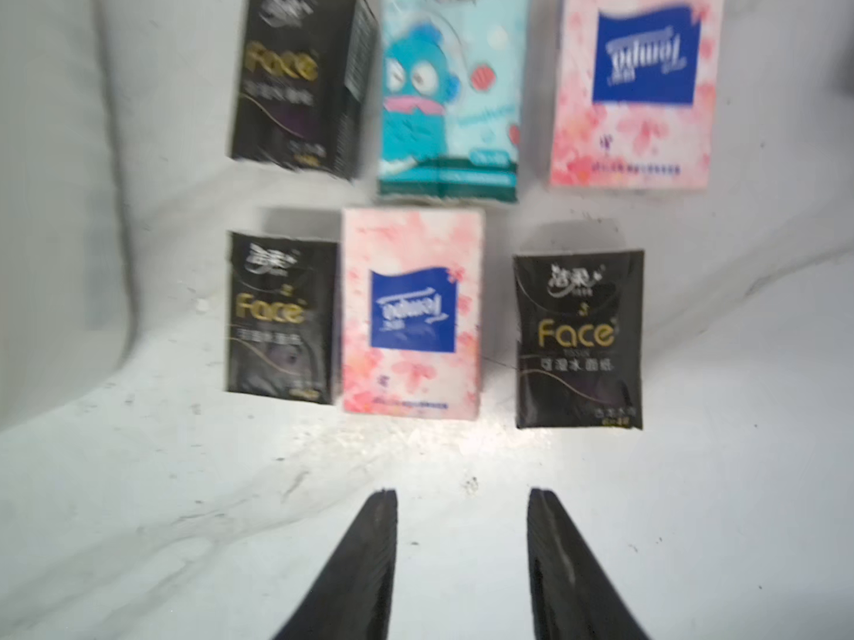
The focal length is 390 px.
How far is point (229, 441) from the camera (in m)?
0.189
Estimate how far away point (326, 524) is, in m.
0.188
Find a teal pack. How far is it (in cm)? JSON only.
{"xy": [456, 11], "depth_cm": 13.1}
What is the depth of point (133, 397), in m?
0.193
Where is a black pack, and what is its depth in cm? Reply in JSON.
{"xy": [577, 292], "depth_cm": 14.1}
